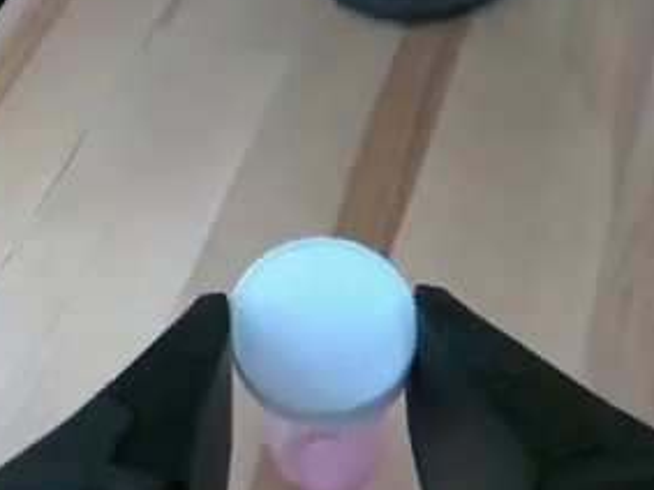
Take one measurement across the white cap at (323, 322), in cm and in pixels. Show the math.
Real size ≈ 2.5 cm
Edges: (323, 239), (323, 419)
Apparent size = 419 - 239 = 180 px
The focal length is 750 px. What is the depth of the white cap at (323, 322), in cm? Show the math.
Depth = focal length × real size / apparent size = 750 × 2.5 / 180 = 10.4 cm
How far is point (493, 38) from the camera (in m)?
0.193
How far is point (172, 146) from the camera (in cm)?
19.4
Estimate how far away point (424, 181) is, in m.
0.175
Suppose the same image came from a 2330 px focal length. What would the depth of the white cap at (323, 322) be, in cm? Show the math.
Depth = focal length × real size / apparent size = 2330 × 2.5 / 180 = 32.4 cm
